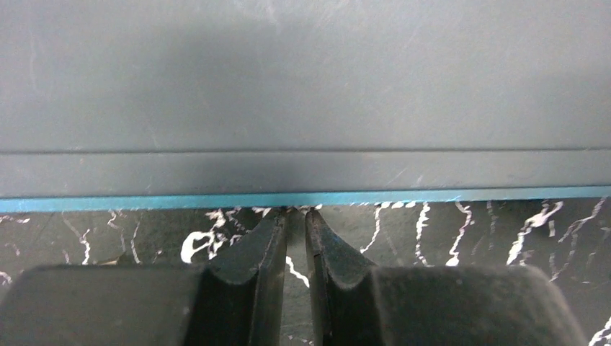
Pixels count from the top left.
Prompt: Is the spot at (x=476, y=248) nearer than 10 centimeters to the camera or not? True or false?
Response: False

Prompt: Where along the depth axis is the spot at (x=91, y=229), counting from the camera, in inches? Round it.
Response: Approx. 6 inches

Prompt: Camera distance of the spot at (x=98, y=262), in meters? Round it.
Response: Approx. 0.16 meters

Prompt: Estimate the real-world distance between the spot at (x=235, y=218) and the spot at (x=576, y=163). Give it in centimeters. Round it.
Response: Approx. 15 centimeters

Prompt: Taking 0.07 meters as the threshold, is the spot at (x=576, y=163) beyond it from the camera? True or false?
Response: True

